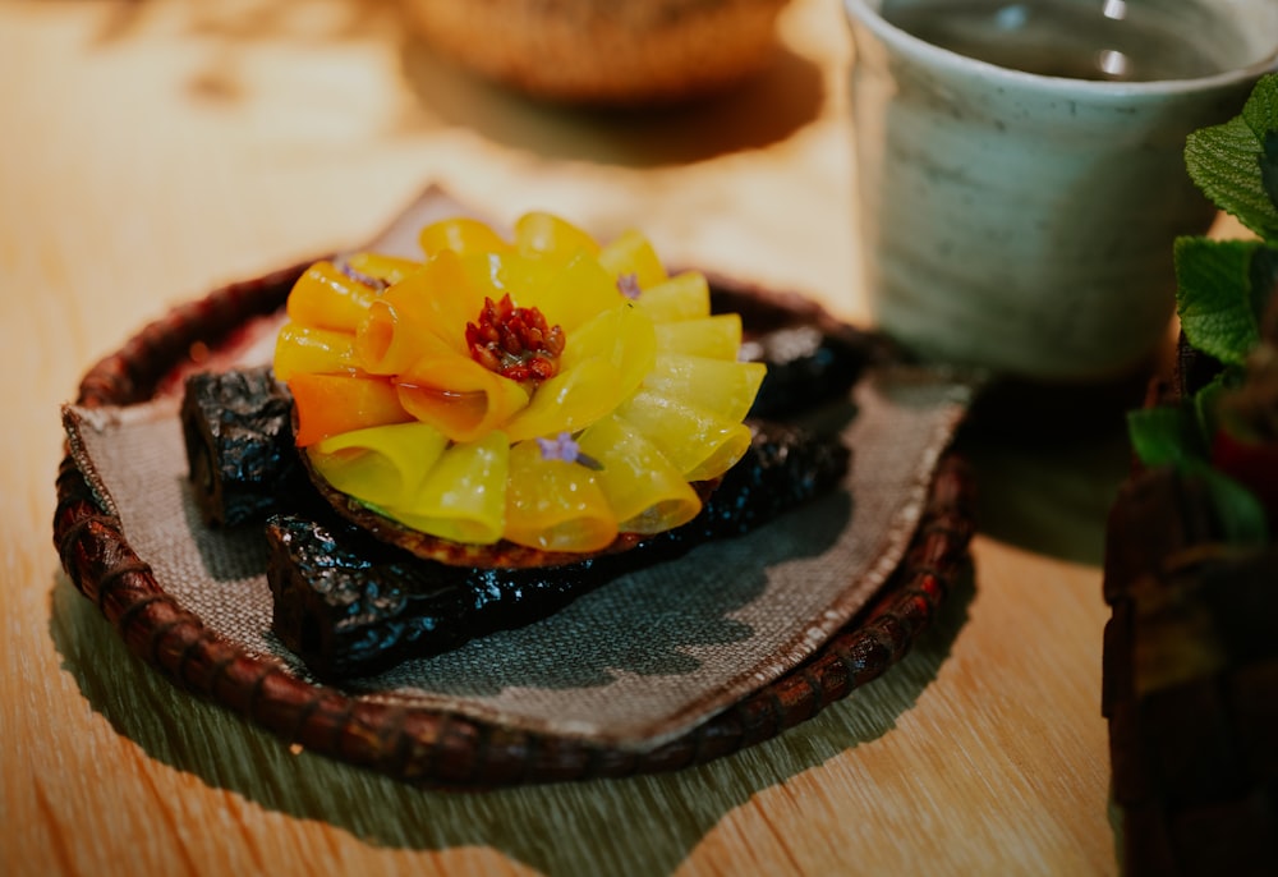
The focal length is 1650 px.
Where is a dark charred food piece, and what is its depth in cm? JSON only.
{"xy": [238, 444], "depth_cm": 27.1}
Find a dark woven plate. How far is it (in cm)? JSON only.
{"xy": [431, 728], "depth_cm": 24.0}
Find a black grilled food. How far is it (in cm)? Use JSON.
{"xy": [456, 607], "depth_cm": 25.8}
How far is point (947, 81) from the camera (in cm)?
29.1
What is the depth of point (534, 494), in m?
0.255
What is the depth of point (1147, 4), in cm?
32.3
